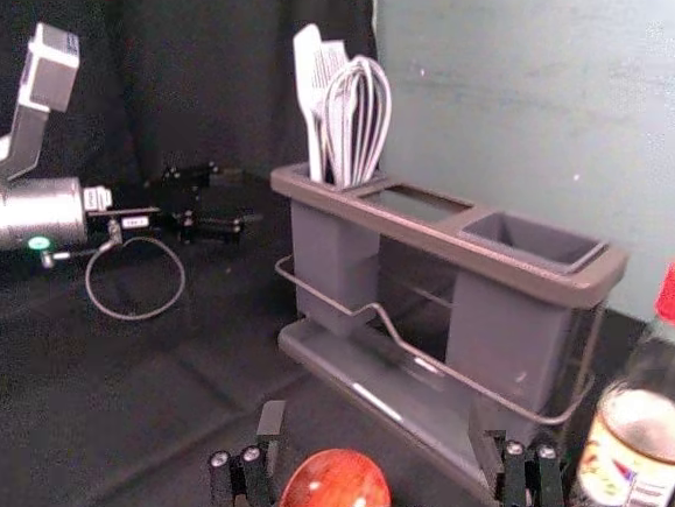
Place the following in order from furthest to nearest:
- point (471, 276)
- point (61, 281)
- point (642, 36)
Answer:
point (642, 36)
point (61, 281)
point (471, 276)

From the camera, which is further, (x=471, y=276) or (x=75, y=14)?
(x=75, y=14)

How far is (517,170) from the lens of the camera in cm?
79.4

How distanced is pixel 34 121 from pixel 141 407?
222 millimetres

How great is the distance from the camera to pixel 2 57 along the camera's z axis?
0.654 m

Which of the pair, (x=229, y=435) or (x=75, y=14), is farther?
(x=75, y=14)

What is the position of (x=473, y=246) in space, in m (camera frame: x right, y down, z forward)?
(0.070, -0.004, 0.233)

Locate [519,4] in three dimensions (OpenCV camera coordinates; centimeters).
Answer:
(28.5, -39.1, 70.0)

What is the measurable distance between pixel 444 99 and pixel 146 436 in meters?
0.748

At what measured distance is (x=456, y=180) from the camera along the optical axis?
0.889 metres

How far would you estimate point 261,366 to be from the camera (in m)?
0.396

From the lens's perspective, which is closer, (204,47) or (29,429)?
(29,429)

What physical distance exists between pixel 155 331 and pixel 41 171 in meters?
0.481

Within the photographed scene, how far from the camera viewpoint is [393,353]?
394 mm

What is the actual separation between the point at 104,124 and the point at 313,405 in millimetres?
644

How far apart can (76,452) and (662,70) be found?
780 mm

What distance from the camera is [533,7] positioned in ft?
2.253

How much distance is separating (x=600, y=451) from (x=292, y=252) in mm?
409

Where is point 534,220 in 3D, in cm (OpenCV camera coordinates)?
(11.3, -1.9, 25.9)

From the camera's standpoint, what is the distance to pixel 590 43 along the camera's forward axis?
64.9 cm

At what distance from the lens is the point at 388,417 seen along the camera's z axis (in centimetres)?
33.0

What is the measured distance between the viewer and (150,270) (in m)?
0.536

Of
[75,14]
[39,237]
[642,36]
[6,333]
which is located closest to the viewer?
[39,237]
